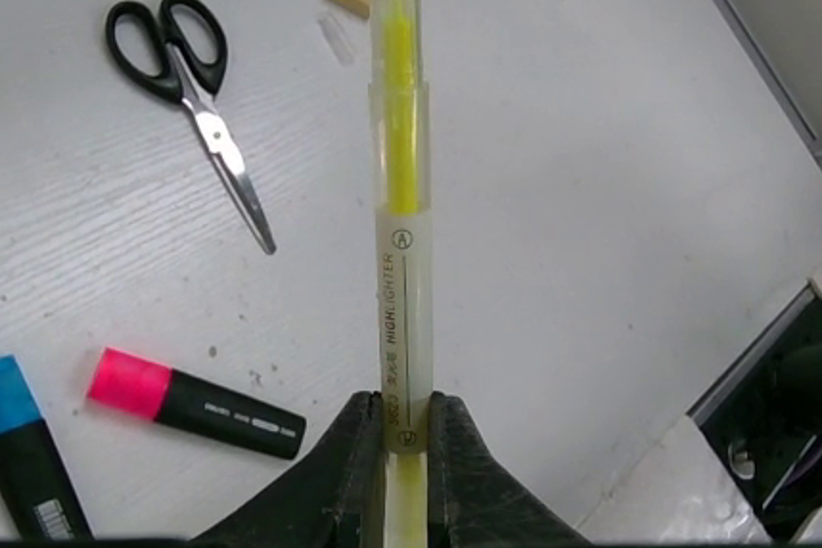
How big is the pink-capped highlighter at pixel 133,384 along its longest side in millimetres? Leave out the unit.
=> 103
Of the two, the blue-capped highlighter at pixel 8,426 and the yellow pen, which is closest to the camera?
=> yellow pen
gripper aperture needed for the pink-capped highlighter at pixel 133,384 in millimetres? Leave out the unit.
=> 26
